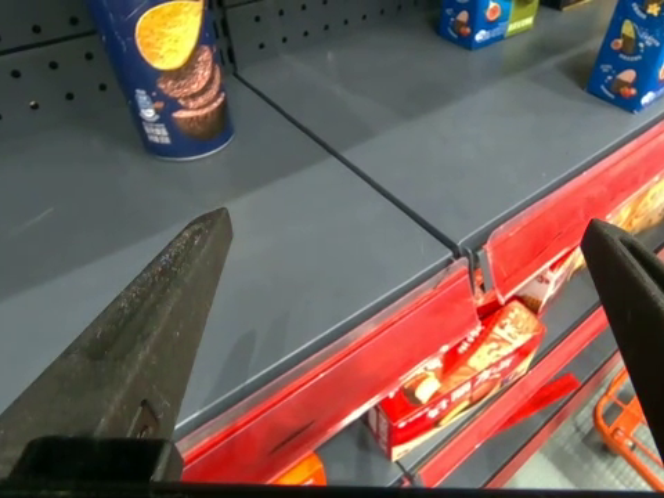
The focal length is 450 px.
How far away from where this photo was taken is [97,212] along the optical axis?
0.908 ft

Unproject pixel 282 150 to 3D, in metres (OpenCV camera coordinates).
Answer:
(-0.033, -0.065, 0.306)

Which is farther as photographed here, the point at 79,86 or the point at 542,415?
the point at 542,415

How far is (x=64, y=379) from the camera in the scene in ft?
0.244

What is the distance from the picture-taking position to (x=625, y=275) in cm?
9.7

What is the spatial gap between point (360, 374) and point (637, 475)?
3.583ft

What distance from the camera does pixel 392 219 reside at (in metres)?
0.261

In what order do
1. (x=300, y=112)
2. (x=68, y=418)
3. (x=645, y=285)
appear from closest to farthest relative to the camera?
(x=68, y=418) → (x=645, y=285) → (x=300, y=112)

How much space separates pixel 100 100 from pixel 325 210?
20.6 cm

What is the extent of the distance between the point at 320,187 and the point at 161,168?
0.105m

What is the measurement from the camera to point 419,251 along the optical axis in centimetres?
24.4

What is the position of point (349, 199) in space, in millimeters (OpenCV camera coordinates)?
(10, -29, 273)

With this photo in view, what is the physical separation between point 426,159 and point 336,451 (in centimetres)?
42.2

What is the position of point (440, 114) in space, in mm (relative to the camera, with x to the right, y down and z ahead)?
(80, -100, 333)

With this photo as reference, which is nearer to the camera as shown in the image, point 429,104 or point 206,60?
point 206,60

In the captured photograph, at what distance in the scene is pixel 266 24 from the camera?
0.376 metres

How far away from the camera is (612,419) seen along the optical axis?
0.984 metres

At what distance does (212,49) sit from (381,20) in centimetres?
22.2

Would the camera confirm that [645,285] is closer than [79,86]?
Yes

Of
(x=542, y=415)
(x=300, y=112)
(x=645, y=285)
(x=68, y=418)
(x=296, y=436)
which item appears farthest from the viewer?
(x=542, y=415)

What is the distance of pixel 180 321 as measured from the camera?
3.72 inches

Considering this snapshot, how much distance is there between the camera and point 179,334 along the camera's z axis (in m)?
0.094

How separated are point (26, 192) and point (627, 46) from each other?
0.440 metres
